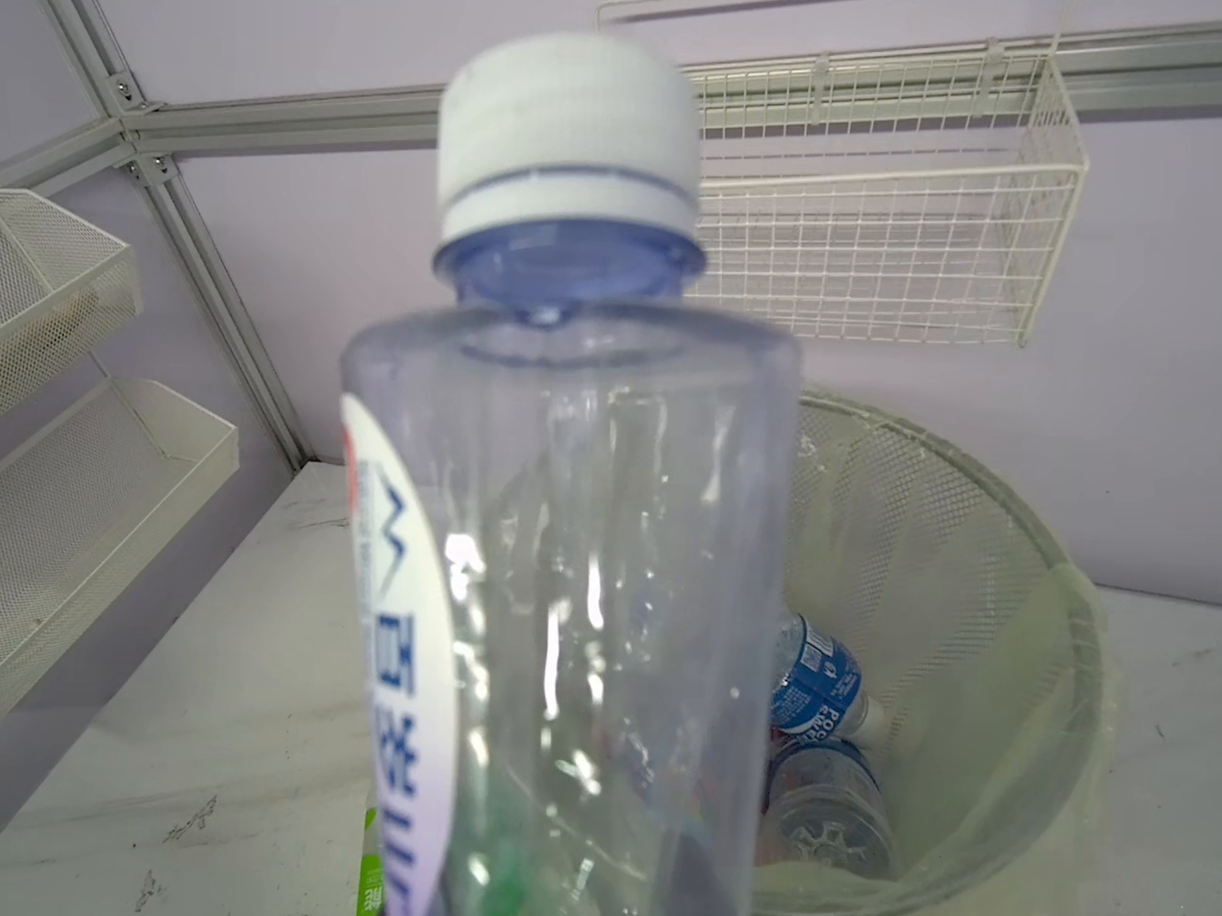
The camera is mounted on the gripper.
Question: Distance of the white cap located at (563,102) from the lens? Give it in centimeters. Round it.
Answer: approx. 6 cm

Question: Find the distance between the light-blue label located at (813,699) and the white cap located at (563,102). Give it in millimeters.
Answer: approx. 399 mm

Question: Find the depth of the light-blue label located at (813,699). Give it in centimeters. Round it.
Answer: approx. 40 cm

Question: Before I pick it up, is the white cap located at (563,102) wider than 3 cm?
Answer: no

